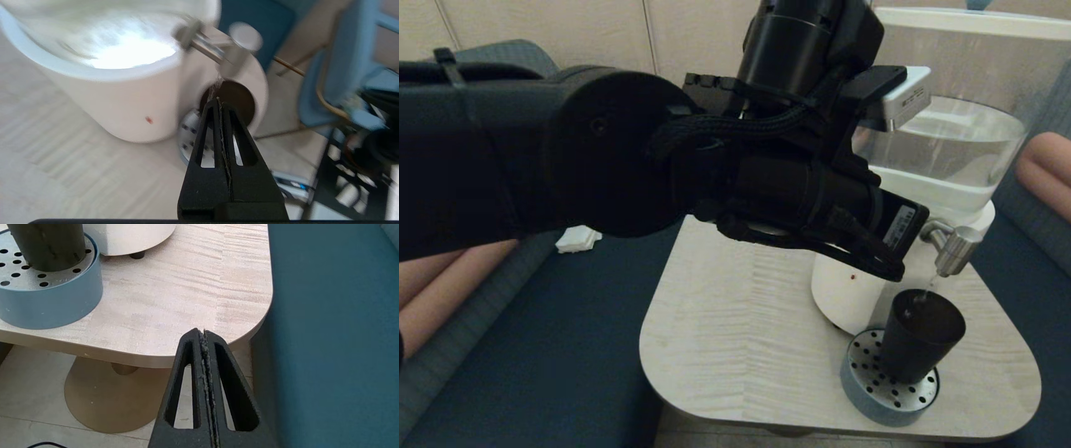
Along the viewing axis, the spot at pixel (52, 428) lies beyond the spot at pixel (274, 345) by 144 mm.
The distance between the lens and the spot at pixel (139, 394) is 1058 mm.
The camera's distance to the cup at pixel (38, 228) comes out to 242 mm.
Between the spot at pixel (149, 269) and the spot at pixel (94, 409), the more distant from the lens is the spot at pixel (94, 409).
